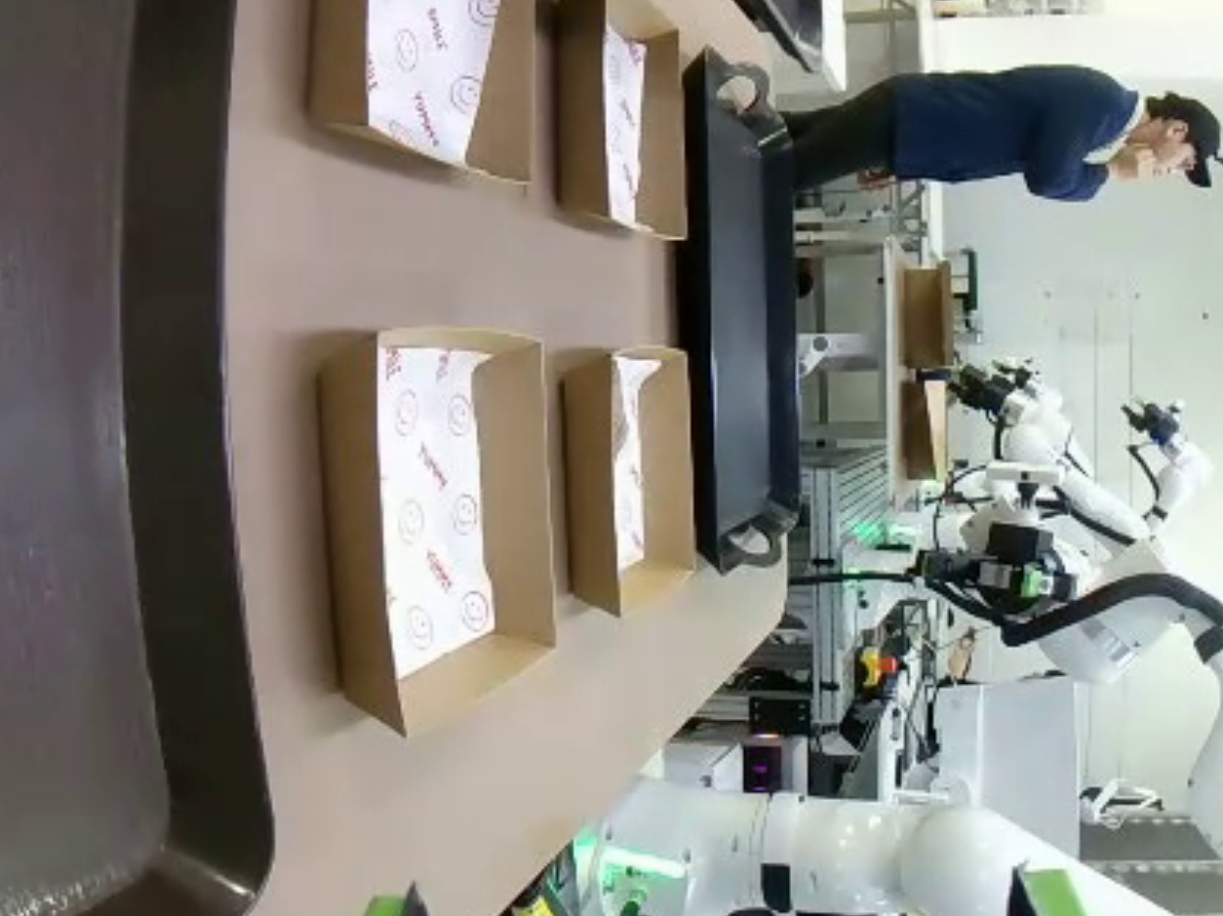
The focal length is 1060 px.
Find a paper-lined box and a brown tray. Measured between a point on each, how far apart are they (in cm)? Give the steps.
Paper-lined box: pixel (431, 411), depth ≈ 42.6 cm
Brown tray: pixel (48, 768), depth ≈ 23.4 cm
Difference in the image plane ≈ 12.7 cm
Depth difference = 42.6 - 23.4 = 19.2 cm
Distance = √(difference in the image plane² + depth difference²) = √(12.7² + 19.2²) = 23.0 cm
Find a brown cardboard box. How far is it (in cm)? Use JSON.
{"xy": [607, 586], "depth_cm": 56.7}
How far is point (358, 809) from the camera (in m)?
0.385
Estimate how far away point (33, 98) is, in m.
0.220
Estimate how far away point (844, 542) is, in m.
2.539
